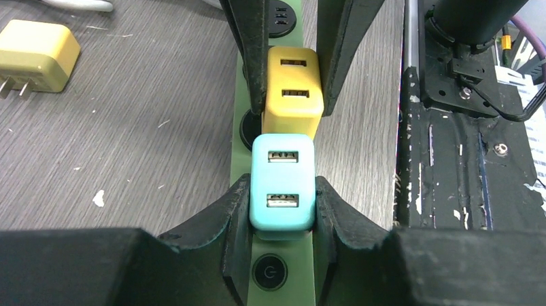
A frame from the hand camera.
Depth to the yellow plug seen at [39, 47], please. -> 7.8 inches
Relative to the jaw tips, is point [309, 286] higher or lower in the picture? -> Lower
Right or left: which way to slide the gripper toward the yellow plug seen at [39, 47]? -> Left
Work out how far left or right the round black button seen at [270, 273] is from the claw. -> 0.2 inches left
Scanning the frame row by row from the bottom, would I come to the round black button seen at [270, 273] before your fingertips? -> Yes
